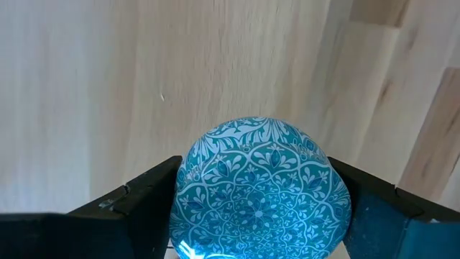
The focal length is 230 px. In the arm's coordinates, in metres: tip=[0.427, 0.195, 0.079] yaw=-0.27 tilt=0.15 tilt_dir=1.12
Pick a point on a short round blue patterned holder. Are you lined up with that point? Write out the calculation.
Short round blue patterned holder: pixel (259, 188)
Going straight down, the gripper lands at: (252, 172)
Offset right in the image ~ -0.001 m
Offset up in the image ~ 0.008 m (as if seen from straight overhead; perspective puts the point's pixel below the landing spot)
Image right, in the arm's axes = (cos(yaw), sin(yaw)) = (cos(-0.27), sin(-0.27)) = (0.964, -0.267)
Image up, in the arm's axes = (-sin(yaw), cos(yaw)) = (0.267, 0.964)
Move = offset right * image right + offset up * image up = -0.001 * (0.964, -0.267) + 0.008 * (0.267, 0.964) = (0.001, 0.008) m
Goal = tip + move = (0.427, 0.195) + (0.001, 0.008) = (0.428, 0.203) m
Distance to move = sqrt(0.001**2 + 0.008**2) = 0.008 m
Lined up (within 0.02 m)? 0.008 < 0.02, so yes
